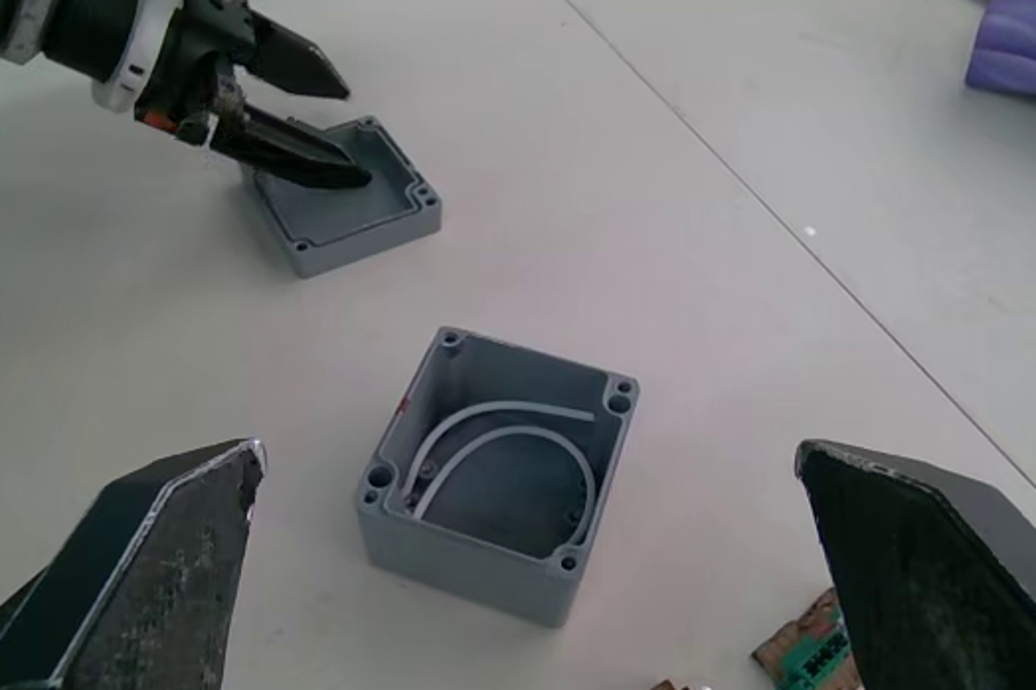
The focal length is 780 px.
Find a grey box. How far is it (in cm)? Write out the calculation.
Position in the image: (509, 503)
Edge pixels: (451, 589), (530, 351)
Apparent span = √((530 − 451)² + (589 − 351)²) = 251 px
Actual span ≈ 8.3 cm
Depth = focal length × actual span ÷ apparent span = 780 × 8.3 ÷ 251 = 25.8 cm
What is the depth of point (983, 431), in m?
0.31
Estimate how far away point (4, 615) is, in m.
0.06
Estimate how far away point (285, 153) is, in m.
0.33
